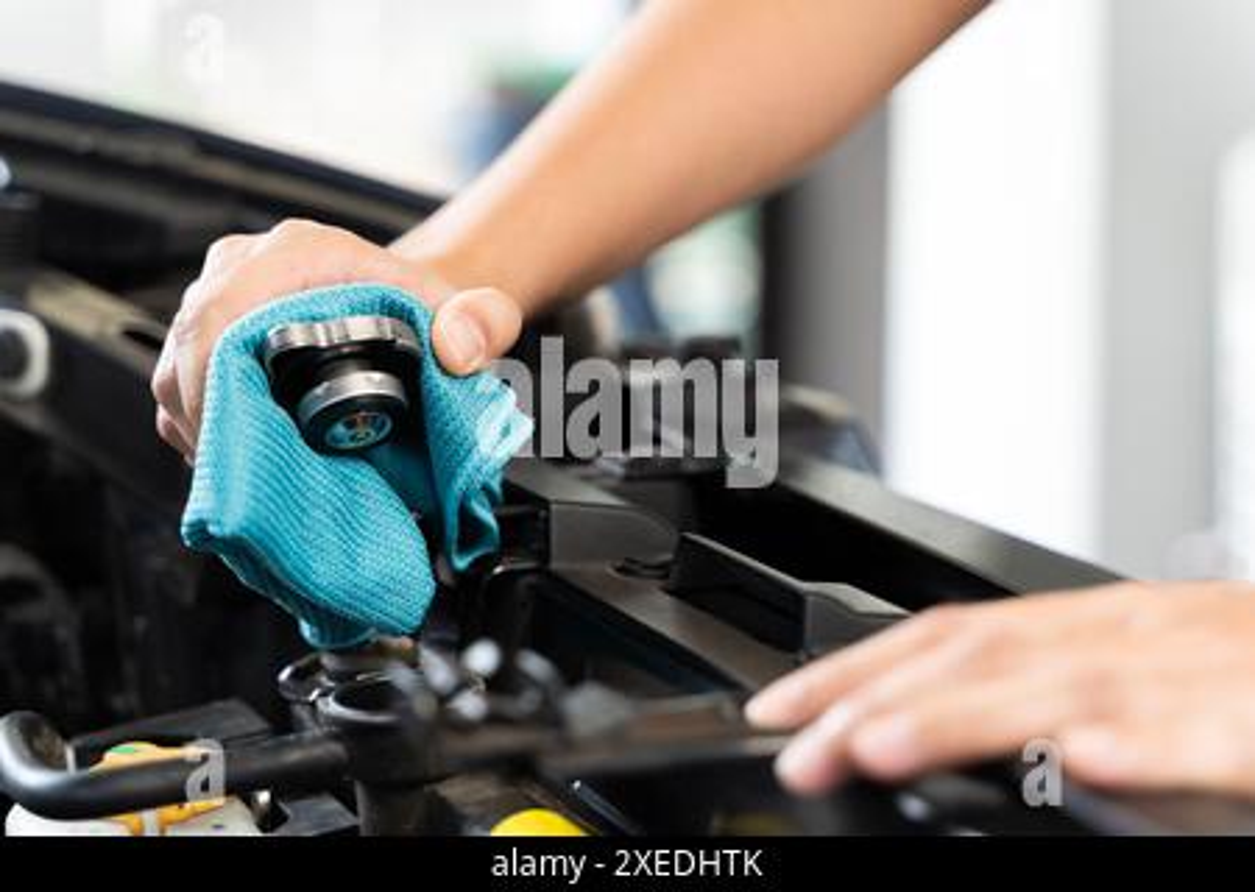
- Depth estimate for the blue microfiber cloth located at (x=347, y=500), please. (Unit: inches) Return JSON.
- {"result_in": 41.5}
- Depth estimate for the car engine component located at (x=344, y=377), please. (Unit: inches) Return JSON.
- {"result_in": 41.2}
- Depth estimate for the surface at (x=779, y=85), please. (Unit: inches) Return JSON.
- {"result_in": 53.4}
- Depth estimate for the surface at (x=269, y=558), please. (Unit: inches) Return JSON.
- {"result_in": 40.1}
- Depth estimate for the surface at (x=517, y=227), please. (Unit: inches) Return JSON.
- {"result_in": 50.4}
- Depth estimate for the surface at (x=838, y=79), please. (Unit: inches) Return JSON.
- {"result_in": 53.9}
